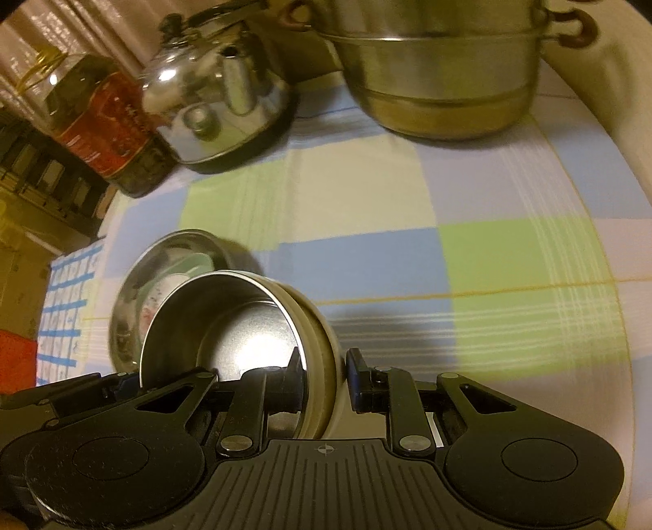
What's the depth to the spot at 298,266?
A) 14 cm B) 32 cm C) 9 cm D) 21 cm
B
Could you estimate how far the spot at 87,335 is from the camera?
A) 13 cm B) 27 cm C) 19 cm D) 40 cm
D
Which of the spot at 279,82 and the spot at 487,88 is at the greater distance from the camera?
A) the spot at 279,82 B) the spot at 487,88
A
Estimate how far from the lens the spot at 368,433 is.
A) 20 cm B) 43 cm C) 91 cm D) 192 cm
A
